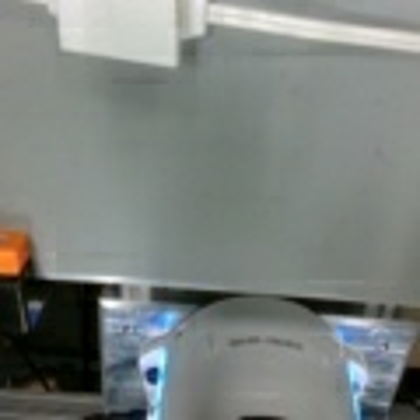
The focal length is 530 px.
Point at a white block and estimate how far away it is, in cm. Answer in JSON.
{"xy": [138, 29], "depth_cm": 18.4}
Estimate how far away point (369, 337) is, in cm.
44.0
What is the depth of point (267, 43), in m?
0.21
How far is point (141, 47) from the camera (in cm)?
18.7
